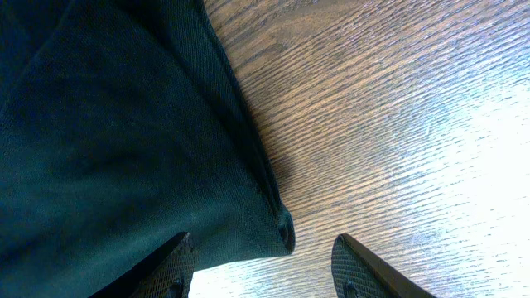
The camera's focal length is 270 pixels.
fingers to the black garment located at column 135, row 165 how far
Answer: 0.091 m
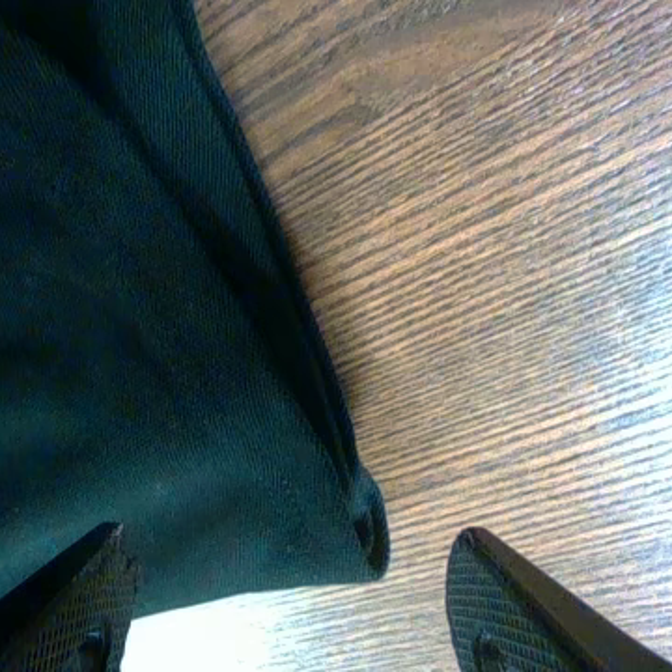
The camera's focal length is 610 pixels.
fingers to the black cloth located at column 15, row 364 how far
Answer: 0.092 m
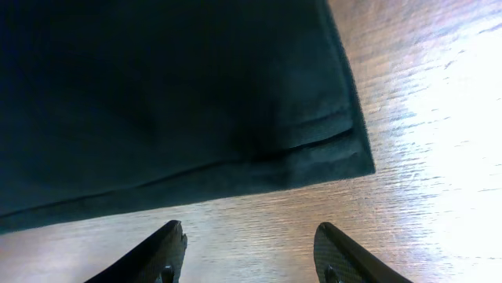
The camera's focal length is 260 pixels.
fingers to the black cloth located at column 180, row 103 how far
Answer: 0.064 m
